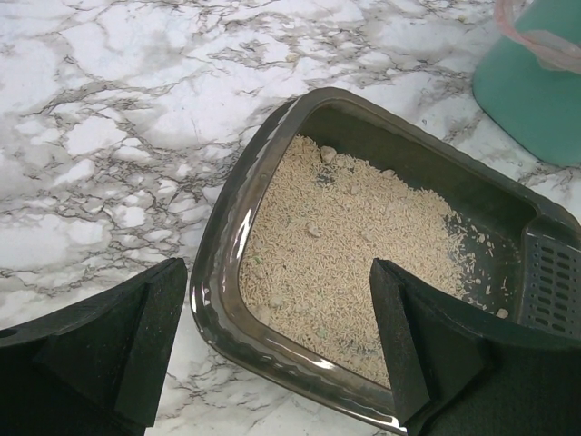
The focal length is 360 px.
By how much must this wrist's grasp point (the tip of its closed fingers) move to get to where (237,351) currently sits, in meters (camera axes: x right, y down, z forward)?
(-0.035, 0.078, 0.116)

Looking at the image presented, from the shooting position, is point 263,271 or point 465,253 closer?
point 263,271

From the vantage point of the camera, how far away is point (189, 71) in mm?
405

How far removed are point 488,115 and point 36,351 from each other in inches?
20.85

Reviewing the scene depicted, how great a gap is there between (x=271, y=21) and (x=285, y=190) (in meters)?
0.233

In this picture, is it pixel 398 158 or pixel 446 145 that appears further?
pixel 398 158

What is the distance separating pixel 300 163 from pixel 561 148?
32.0 cm

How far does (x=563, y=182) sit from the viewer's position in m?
0.458

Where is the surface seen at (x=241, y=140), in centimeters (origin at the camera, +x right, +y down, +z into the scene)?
(-5.8, -9.1, 39.4)

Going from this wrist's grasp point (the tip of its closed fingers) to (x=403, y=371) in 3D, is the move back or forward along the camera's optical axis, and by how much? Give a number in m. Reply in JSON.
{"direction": "back", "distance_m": 0.042}

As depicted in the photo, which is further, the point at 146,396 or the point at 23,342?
the point at 146,396

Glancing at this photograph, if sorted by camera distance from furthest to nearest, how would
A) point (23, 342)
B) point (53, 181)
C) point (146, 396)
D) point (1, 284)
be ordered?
point (53, 181) → point (1, 284) → point (146, 396) → point (23, 342)

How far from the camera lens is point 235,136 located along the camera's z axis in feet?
1.292

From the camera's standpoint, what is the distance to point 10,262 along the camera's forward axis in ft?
1.054

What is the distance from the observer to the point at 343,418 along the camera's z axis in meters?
0.336

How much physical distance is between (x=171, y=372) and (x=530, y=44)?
463 millimetres

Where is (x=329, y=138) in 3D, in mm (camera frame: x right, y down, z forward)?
(39, -89, 378)

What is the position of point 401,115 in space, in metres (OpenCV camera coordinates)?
(0.135, -0.132, 0.441)

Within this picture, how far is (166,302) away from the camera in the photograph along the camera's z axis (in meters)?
0.126

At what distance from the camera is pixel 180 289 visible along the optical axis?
0.142 meters

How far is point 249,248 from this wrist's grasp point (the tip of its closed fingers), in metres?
0.175

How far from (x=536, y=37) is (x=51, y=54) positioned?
1.640 ft

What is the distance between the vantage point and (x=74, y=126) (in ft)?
1.197

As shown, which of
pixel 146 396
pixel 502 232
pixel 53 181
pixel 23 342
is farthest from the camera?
pixel 502 232

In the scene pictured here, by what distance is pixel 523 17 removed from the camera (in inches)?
14.27

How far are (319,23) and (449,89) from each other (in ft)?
0.630

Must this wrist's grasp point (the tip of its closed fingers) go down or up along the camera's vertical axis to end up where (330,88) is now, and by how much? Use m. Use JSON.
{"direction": "up", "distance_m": 0.131}
